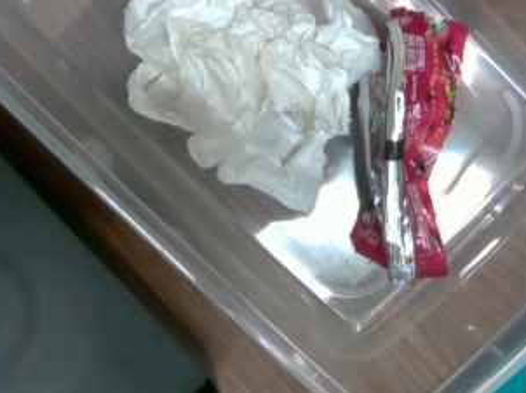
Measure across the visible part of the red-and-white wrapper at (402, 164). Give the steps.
Physical size ~ 13.2 cm
Endpoints: (392, 276), (416, 11)
Size in the image = sqrt((416 - 392)**2 + (276 - 11)**2) = 266 px
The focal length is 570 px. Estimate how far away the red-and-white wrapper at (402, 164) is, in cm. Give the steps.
Distance = focal length * physical size / size in the image = 570 * 13.2 / 266 = 28.3 cm
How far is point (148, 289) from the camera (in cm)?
32.0
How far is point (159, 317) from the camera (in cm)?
31.7
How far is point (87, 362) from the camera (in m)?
0.32
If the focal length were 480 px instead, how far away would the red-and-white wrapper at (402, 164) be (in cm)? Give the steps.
Distance = focal length * physical size / size in the image = 480 * 13.2 / 266 = 23.8 cm
